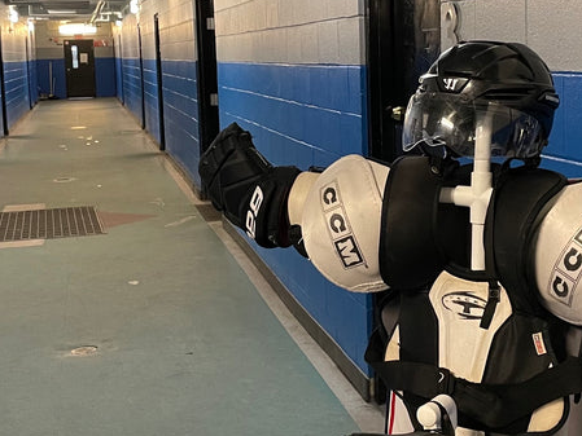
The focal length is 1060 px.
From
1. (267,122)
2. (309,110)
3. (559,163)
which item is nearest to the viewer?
(559,163)

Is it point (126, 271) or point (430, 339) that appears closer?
point (430, 339)

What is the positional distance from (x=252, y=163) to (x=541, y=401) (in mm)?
757

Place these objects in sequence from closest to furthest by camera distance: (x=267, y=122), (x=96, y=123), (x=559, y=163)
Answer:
(x=559, y=163) < (x=267, y=122) < (x=96, y=123)

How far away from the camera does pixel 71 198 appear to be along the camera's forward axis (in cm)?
1021

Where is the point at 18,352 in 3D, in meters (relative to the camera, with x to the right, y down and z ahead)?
(-1.26, 0.63, 5.01)

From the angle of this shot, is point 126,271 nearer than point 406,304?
No

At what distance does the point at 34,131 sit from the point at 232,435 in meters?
15.8

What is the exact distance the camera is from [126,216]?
9060mm

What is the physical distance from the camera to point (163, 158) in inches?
542

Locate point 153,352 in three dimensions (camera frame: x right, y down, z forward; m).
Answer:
(-0.63, 0.62, 4.94)

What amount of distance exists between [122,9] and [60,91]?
445 inches

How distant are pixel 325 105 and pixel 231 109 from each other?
10.4 feet

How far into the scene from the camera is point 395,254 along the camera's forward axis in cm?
176

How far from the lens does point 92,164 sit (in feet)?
43.3

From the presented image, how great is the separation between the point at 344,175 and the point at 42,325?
3.93 m

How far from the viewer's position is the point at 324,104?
467 centimetres

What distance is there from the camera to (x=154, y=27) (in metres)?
14.8

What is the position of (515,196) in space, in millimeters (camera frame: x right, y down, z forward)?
(358, -35, 1675)

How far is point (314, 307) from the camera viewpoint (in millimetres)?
5220

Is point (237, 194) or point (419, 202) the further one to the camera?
point (237, 194)

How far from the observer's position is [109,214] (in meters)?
9.22

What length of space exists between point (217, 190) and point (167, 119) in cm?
1167
